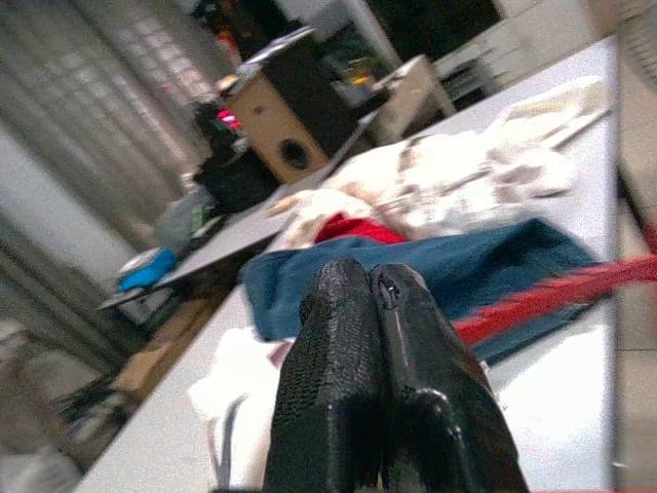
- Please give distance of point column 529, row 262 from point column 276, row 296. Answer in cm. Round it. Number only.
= 26
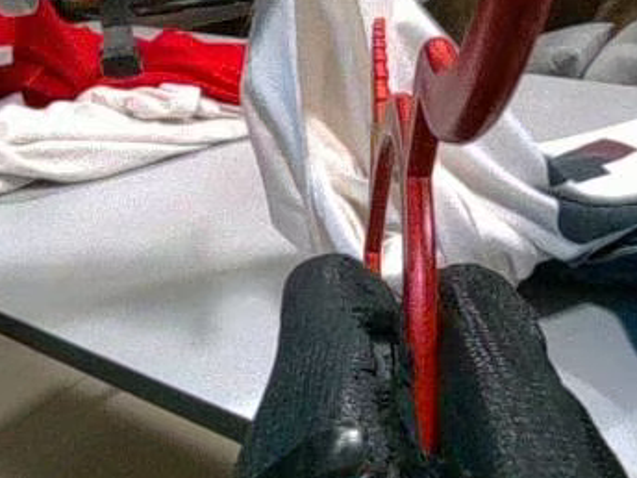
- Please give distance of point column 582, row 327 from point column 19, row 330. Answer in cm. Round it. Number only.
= 29
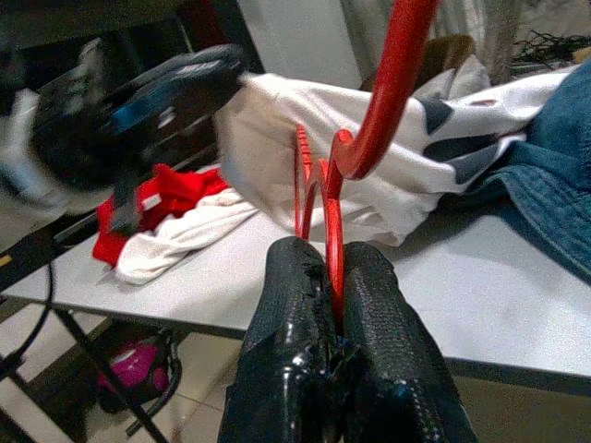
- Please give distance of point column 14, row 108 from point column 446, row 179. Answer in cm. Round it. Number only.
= 28
